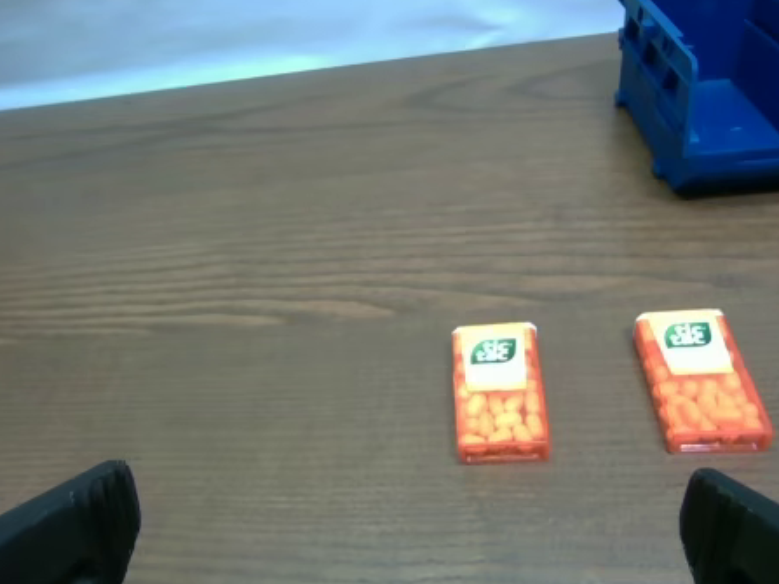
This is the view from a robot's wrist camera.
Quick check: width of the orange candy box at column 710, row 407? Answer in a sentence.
The breadth of the orange candy box at column 710, row 407 is about 39 millimeters.
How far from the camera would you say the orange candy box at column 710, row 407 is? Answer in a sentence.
In camera coordinates, the orange candy box at column 710, row 407 has a depth of 220 millimeters.
